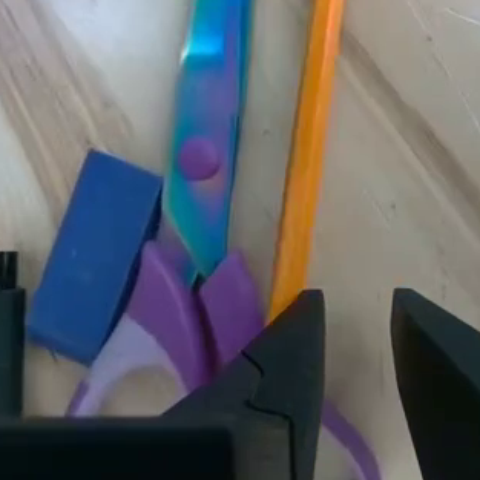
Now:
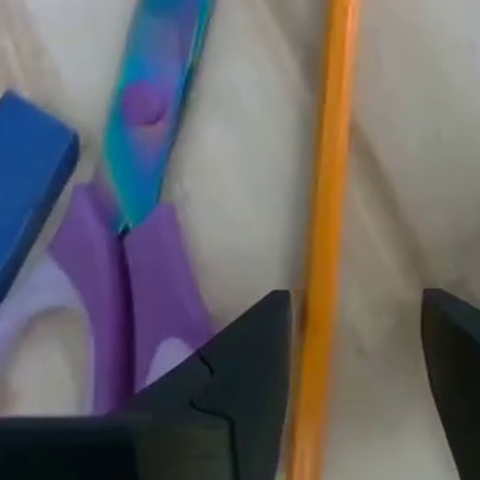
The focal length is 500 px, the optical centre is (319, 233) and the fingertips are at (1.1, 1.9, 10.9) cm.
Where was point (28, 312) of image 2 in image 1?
[116, 374]
